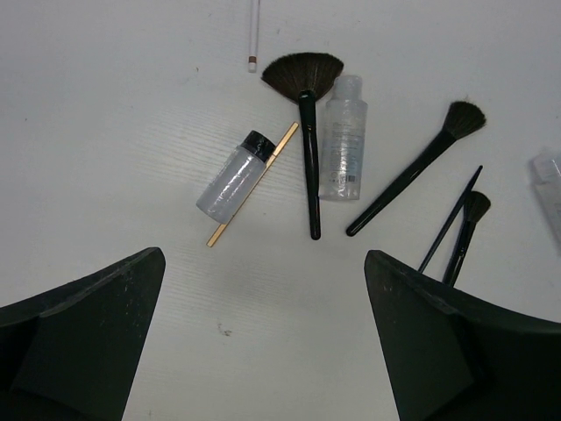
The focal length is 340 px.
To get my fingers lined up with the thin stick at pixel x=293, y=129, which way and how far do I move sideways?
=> 0.020 m right.
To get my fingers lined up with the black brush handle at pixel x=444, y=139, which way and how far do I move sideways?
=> 0.180 m right.
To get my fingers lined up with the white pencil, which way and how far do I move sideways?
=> 0.021 m left.
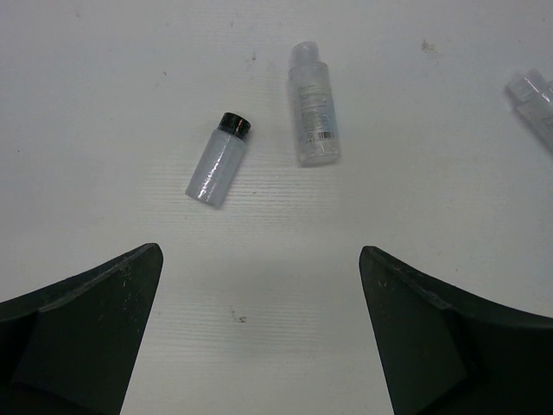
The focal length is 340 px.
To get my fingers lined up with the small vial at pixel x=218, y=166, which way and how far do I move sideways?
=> 0.047 m left.
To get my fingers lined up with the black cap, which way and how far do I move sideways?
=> 0.033 m left.
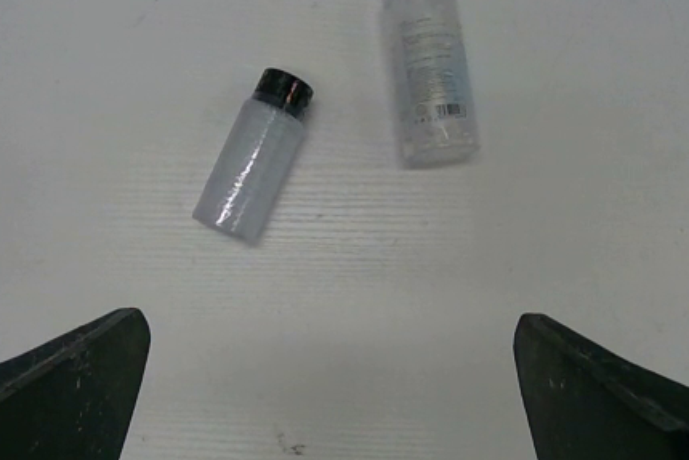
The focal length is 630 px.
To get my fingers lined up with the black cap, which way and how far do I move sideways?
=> 0.032 m left.
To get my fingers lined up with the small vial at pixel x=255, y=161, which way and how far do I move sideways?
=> 0.046 m left.
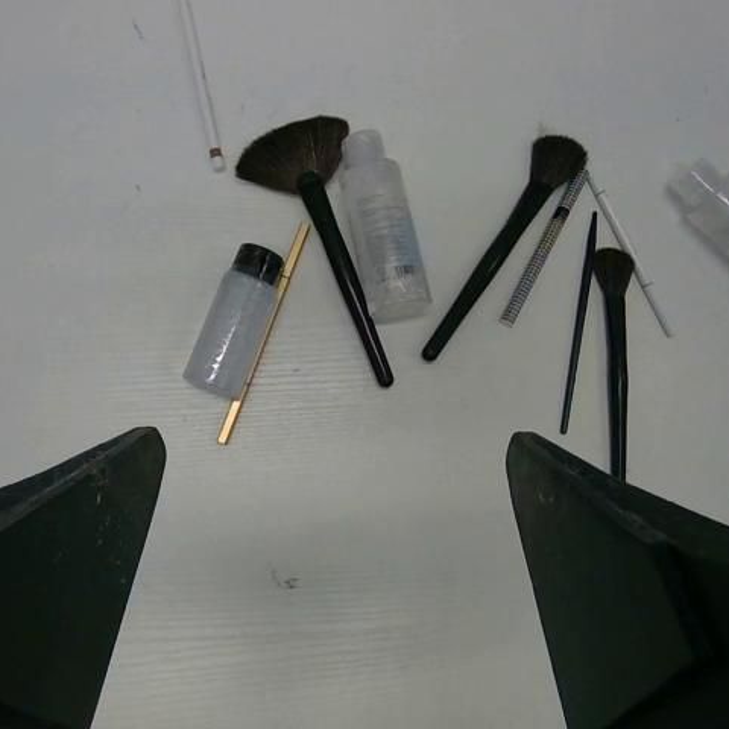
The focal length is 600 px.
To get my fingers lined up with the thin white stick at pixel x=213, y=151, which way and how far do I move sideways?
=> 0.091 m left.
